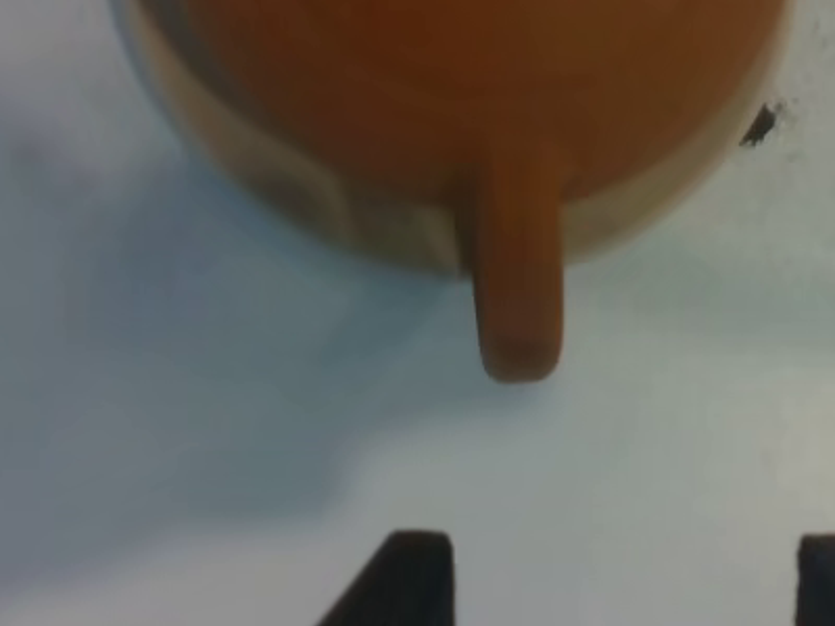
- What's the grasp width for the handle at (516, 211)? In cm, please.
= 1.2
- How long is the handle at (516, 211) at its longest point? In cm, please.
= 3.2
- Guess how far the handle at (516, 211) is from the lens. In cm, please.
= 16.1
